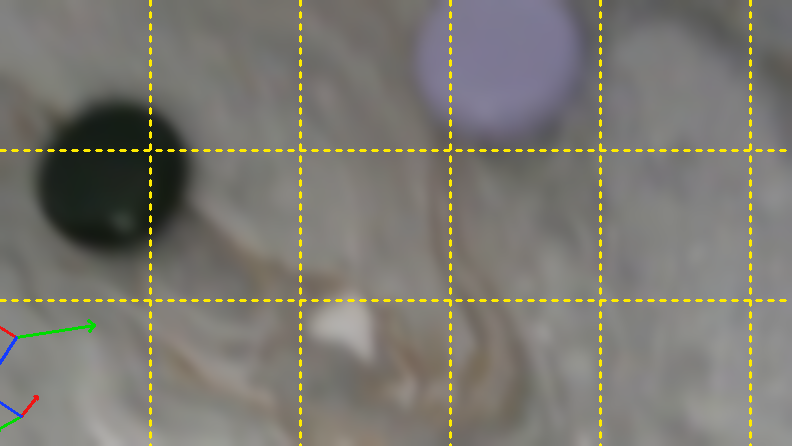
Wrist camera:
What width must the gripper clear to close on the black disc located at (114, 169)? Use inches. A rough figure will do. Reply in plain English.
Edge to edge, the black disc located at (114, 169) spans 2 inches.
